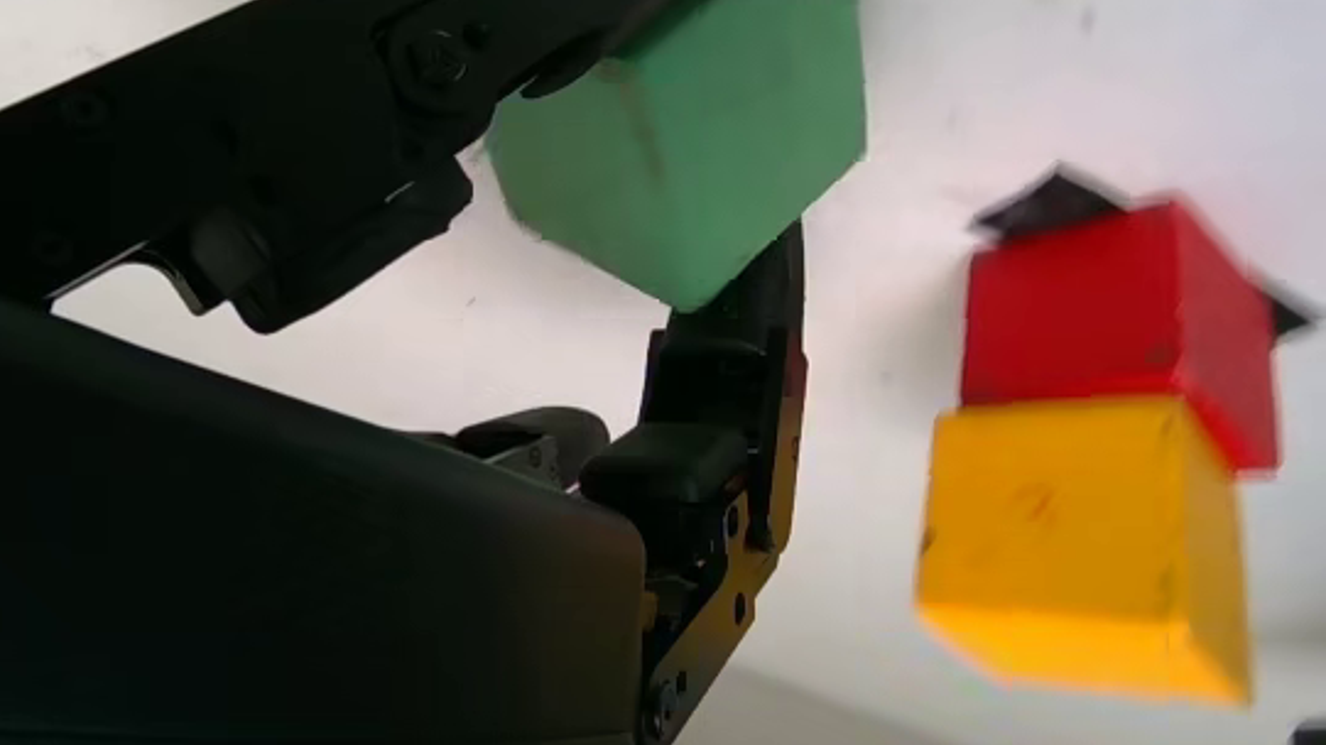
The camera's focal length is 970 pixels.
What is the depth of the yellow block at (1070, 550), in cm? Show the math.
Actual size ≈ 6.0 cm
Edge pixels: (925, 550), (1241, 550)
Size in the image = 1241 - 925 = 316 px
Depth = focal length · actual size / size in the image = 970 · 6.0 / 316 = 18.4 cm
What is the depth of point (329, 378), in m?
0.48
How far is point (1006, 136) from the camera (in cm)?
20.9
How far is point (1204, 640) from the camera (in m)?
0.17
